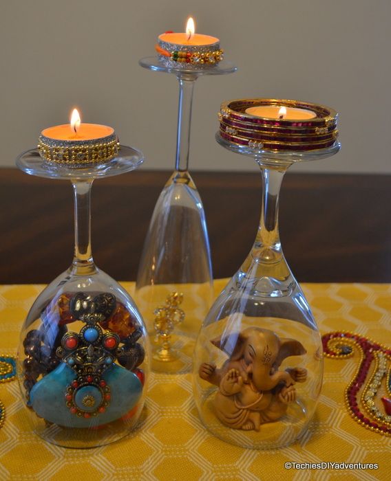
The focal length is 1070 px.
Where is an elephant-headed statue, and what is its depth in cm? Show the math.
Location: (254, 378)
Edges: (233, 427), (272, 331)
Size in the image = sqrt((272 - 233)**2 + (427 - 331)**2) = 104 px
True size ~ 6.6 cm
Distance = focal length * true size / size in the image = 1070 * 6.6 / 104 = 67.9 cm
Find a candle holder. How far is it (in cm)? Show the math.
Location: (259, 334)
Edges: (251, 447), (276, 153)
Size in the image = sqrt((276 - 251)**2 + (447 - 153)**2) = 295 px
True size ~ 18.8 cm
Distance = focal length * true size / size in the image = 1070 * 18.8 / 295 = 68.2 cm
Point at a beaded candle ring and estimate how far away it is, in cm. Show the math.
Location: (277, 124)
Edges: (219, 120), (336, 130)
Size in the image = sqrt((336 - 219)**2 + (130 - 120)**2) = 117 px
True size ~ 6.8 cm
Distance = focal length * true size / size in the image = 1070 * 6.8 / 117 = 62.2 cm
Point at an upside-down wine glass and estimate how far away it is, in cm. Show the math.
Location: (177, 244)
Edges: (168, 370), (185, 68)
Size in the image = sqrt((185 - 168)**2 + (370 - 68)**2) = 302 px
True size ~ 22.8 cm
Distance = focal length * true size / size in the image = 1070 * 22.8 / 302 = 80.8 cm
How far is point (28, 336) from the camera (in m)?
0.676
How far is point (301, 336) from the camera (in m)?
0.688
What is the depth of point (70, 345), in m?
0.654
